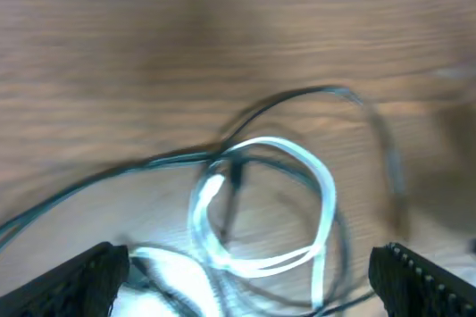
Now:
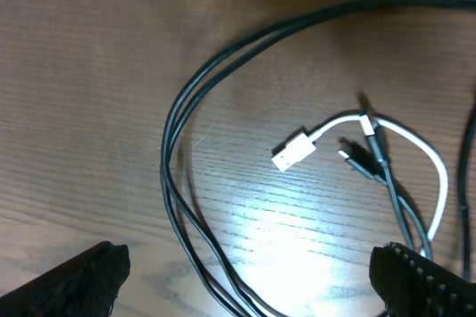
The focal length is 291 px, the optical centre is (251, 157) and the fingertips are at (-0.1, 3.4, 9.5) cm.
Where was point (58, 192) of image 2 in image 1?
out of view
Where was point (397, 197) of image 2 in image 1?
[171, 301]
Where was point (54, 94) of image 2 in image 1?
out of view
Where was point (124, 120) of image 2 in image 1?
out of view
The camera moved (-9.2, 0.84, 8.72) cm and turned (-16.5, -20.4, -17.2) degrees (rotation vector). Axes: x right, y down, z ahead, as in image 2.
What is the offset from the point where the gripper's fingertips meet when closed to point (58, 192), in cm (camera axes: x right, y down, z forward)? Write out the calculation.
Match in image 1: out of view, so can't triangulate
Depth ~ 21.9 cm
Right of the camera ~ -14.7 cm
Down from the camera ~ 2.6 cm
From the fingertips = (right, down, depth) - fingertips = (-14.7, 2.6, 21.9) - (-0.1, 3.4, 9.5) = (-14.6, -0.8, 12.4) cm
Is that point where the fingertips would close? no
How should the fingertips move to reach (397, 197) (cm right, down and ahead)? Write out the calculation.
Match in image 1: (171, 301)
Lens distortion: small
Corrected for the turn = (171, 301) rotated by (16.5, 20.4, 17.2) degrees = (256, 193)
Shift in x = 256 - 397 = -141 px
Pixels from centre = 256 - 251 = 5 px
Depth = (focal length * move right - pixels from centre * move ahead) / shift = (291 * (-9.2) - 5 * 8.72) / (-141) = (-2677.2 - 43.6) / (-141) = -2720.8 / (-141) = 19.3 cm
Right of the camera = (x - centre x) * depth / focal length = (397 - 251) * 19.3 / 291 = 9.7 cm
Down from the camera = (y - centre y) * depth / focal length = (197 - 157) * 19.3 / 291 = 2.7 cm
From the fingertips = (right, down, depth) - fingertips = (9.7, 2.7, 19.3) - (-0.1, 3.4, 9.5) = (9.8, -0.7, 9.8) cm
Is that point where the fingertips would close? no
